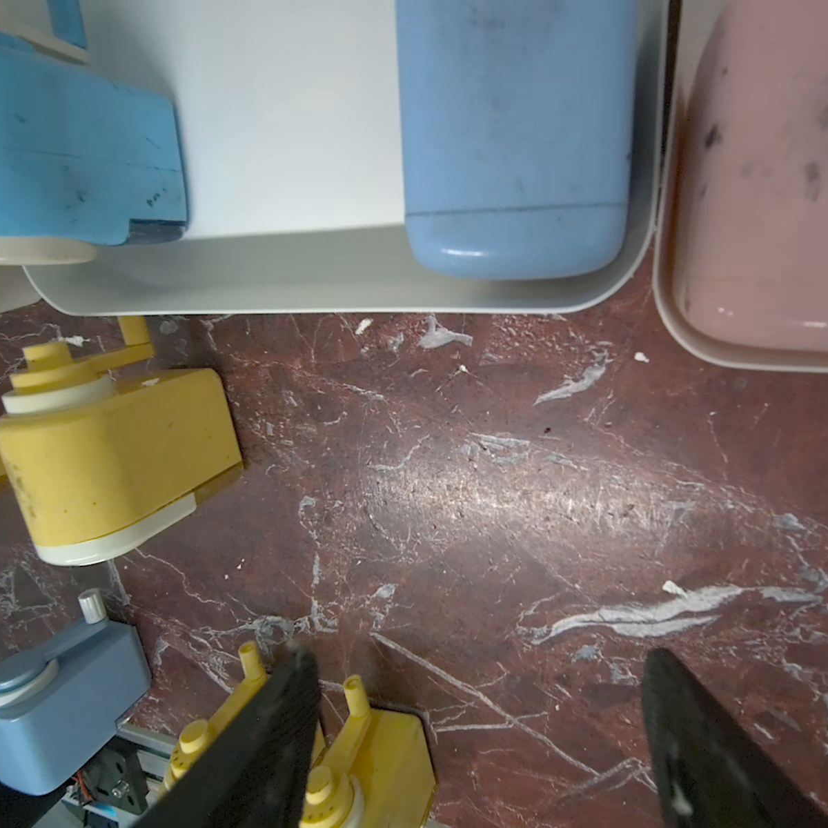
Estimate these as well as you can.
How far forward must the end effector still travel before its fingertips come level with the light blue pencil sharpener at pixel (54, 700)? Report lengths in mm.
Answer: 119
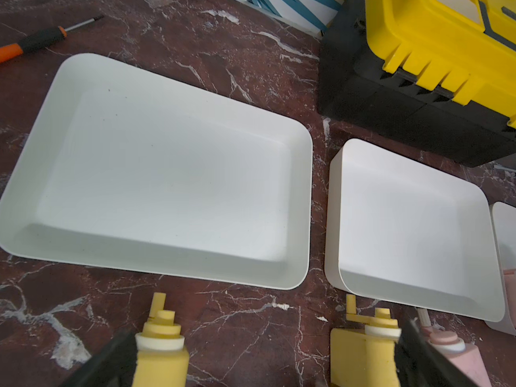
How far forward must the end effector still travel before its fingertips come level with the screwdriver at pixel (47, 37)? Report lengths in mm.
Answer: 260
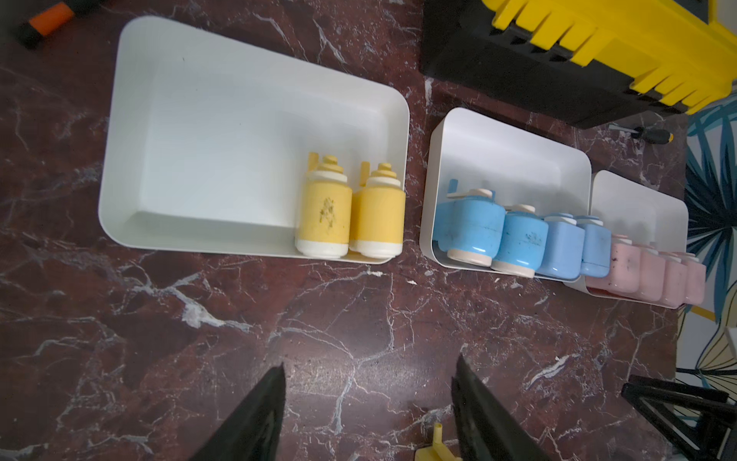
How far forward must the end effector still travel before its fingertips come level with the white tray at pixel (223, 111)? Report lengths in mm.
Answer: 234
